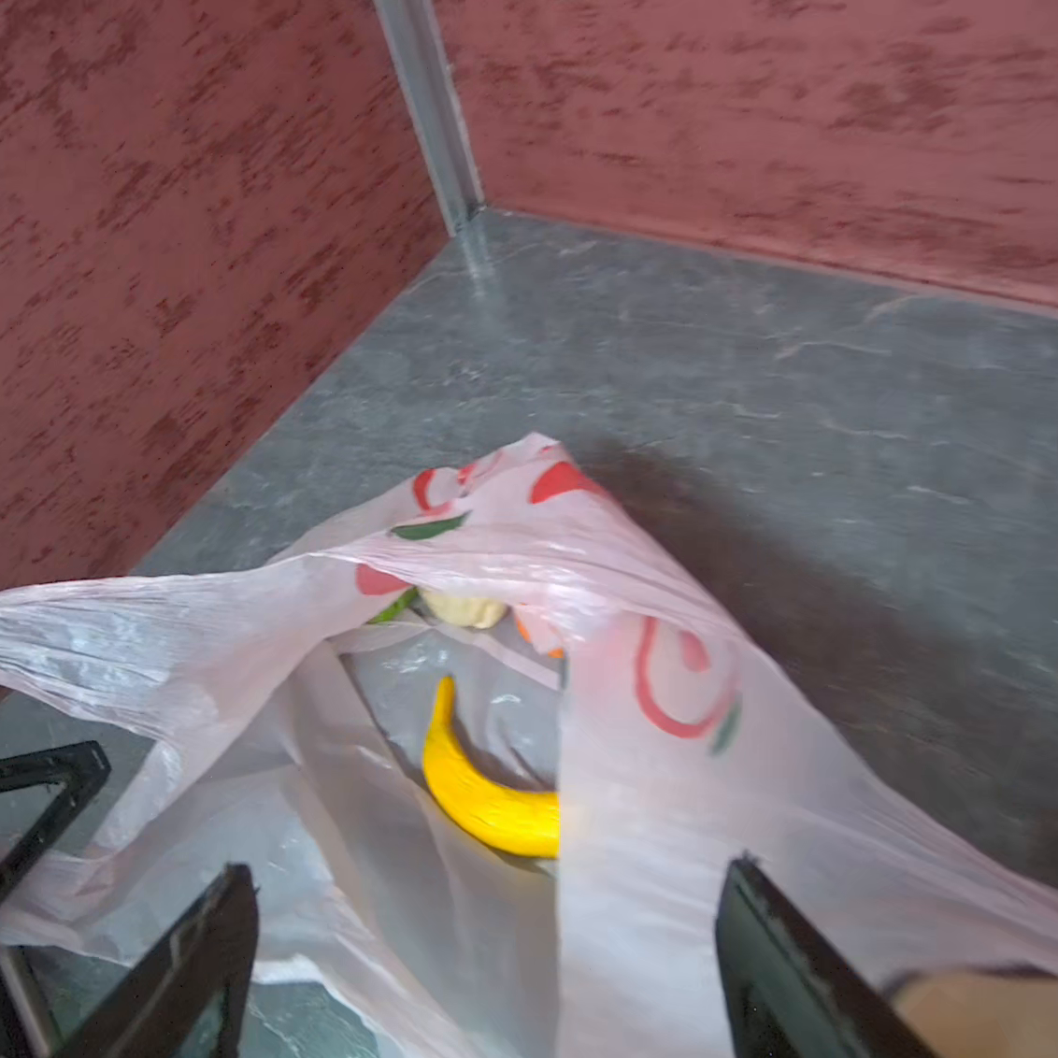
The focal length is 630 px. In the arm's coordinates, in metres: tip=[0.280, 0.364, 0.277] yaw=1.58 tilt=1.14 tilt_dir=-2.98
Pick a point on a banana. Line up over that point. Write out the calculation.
Banana: at (484, 795)
Where the gripper would land: (624, 997)
Offset right in the image ~ -0.066 m
Offset up in the image ~ 0.088 m
Image right, in the arm's axes = (cos(yaw), sin(yaw)) = (cos(1.58), sin(1.58)) = (-0.009, 1.000)
Image up, in the arm's axes = (-sin(yaw), cos(yaw)) = (-1.000, -0.009)
Move = offset right * image right + offset up * image up = -0.066 * (-0.009, 1.000) + 0.088 * (-1.000, -0.009) = (-0.087, -0.067) m
Goal = tip + move = (0.280, 0.364) + (-0.087, -0.067) = (0.193, 0.297) m
Distance to move = sqrt((-0.087)**2 + (-0.067)**2) = 0.110 m
Lined up before the move (within 0.02 m)? 0.110 >= 0.02, so no
